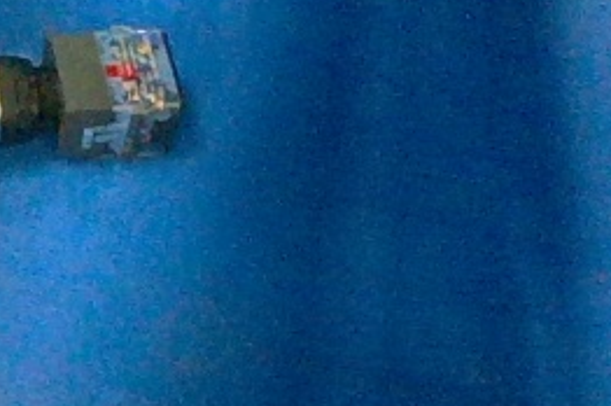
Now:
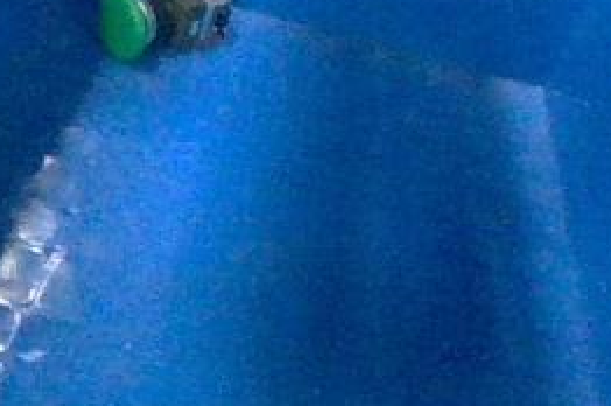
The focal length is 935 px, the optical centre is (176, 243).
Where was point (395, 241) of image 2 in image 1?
[397, 259]
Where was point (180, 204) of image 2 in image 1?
[91, 224]
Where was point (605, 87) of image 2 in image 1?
out of view
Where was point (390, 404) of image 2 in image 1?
out of view
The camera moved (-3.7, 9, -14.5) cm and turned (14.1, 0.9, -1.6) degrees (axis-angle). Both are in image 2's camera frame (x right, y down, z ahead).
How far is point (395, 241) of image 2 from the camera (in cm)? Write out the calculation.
Match in image 1: (397, 259)
Lens distortion: small
Without the rotation = (397, 259) rotated by (-14.1, -0.9, 1.6) degrees = (385, 501)
Shift in y = 501 - 241 = 260 px
Pixels from centre = 501 - 243 = 258 px
Depth = (focal length * move down - pixels from centre * move ahead) / shift = (935 * 9 - 258 * (-14.5)) / 260 = (8415 - (-3741)) / 260 = 12156 / 260 = 46.8 cm
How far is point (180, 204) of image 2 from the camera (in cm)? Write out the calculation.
Match in image 1: (91, 224)
Lens distortion: small
Without the rotation = (91, 224) rotated by (-14.1, -0.9, 1.6) degrees = (71, 455)
Shift in y = 455 - 204 = 251 px
Pixels from centre = 455 - 243 = 212 px
Depth = (focal length * move down - pixels from centre * move ahead) / shift = (935 * 9 - 212 * (-14.5)) / 251 = (8415 - (-3074)) / 251 = 11489 / 251 = 45.8 cm
